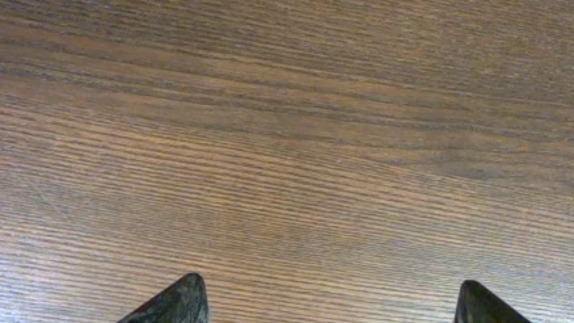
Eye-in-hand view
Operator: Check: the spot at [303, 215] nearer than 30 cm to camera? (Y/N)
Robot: Y
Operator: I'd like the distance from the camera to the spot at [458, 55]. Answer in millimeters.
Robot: 183 mm
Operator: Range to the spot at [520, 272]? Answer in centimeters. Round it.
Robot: 19 cm
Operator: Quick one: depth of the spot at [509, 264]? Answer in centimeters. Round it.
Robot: 19 cm
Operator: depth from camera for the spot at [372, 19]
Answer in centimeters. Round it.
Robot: 18 cm
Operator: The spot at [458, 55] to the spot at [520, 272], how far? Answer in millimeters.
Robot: 105 mm
